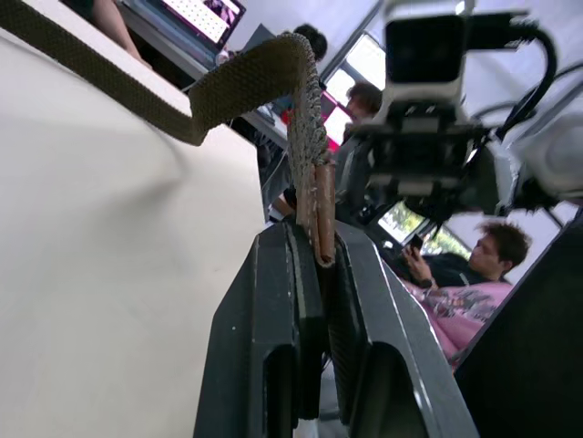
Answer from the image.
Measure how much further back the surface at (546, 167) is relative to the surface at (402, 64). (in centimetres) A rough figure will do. 10 centimeters.
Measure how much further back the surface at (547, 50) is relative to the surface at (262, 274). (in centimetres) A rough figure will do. 12 centimeters.
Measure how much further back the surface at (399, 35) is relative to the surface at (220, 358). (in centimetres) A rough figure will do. 13 centimeters.
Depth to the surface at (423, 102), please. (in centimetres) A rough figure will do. 21 centimeters.
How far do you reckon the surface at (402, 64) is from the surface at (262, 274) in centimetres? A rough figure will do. 18 centimeters.
